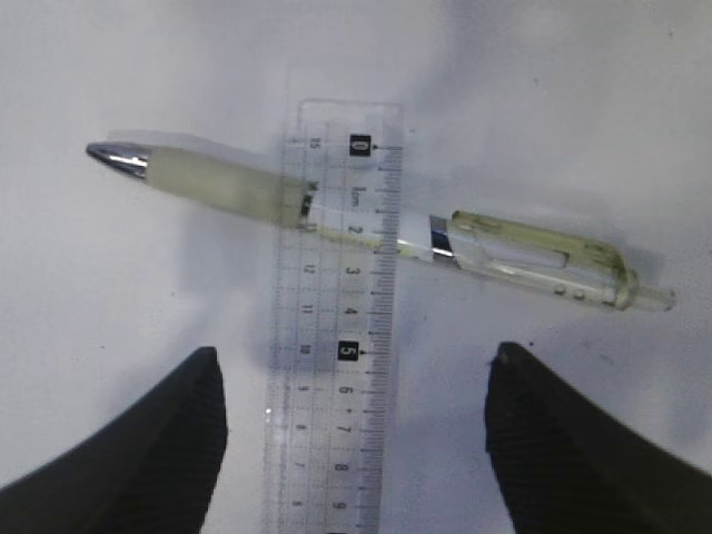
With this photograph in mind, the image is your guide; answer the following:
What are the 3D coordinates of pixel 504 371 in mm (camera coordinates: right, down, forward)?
(28, 24, 106)

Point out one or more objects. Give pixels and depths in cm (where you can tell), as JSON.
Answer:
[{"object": "pen", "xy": [224, 189], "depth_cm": 13.4}, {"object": "short clear plastic ruler", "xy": [335, 335]}]

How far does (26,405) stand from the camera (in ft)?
0.490

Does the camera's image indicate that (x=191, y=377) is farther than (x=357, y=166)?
No

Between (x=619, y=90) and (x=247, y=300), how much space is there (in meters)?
0.111

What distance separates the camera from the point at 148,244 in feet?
0.474

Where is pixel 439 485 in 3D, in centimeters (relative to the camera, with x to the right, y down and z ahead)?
(2.2, 6.6, 15.1)

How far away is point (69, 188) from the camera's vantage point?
0.143 m

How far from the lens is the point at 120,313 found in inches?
5.76

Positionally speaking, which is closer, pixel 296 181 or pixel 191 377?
pixel 191 377

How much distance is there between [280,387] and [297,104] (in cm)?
7.5

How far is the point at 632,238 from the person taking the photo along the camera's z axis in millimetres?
144

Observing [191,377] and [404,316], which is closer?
[191,377]

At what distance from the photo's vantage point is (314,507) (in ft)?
0.487

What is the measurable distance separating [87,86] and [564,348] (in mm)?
142

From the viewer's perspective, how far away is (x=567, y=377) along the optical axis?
0.148 meters

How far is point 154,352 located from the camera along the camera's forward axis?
147 mm

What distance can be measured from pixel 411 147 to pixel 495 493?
97 mm
